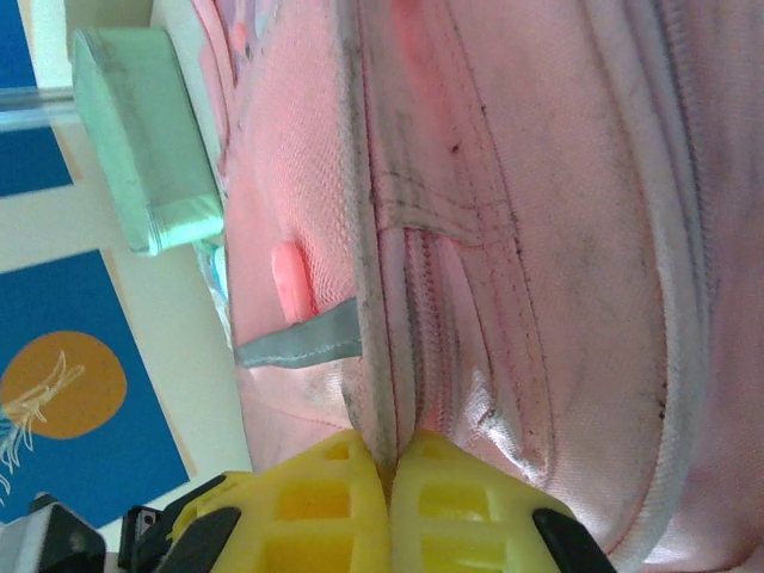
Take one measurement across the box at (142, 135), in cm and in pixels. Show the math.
True size ≈ 24.7 cm
Edges: (110, 29), (177, 245)
Apparent size = sqrt((177 - 110)^2 + (245 - 29)^2) = 226 px
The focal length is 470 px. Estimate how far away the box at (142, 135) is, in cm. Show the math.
Distance = focal length * true size / apparent size = 470 * 24.7 / 226 = 51.4 cm
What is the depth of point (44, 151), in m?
0.731
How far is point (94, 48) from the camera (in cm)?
50.2
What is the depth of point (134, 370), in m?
0.762
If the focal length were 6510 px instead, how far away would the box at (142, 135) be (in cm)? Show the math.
Distance = focal length * true size / apparent size = 6510 * 24.7 / 226 = 711.5 cm
